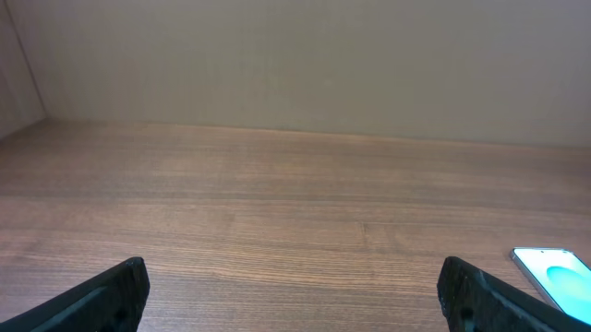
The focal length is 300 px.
Aligning the TCP with the phone requires a shift to the right.
Moving straight along its axis, the tool tip reaches the level of the phone after 17.2 cm.
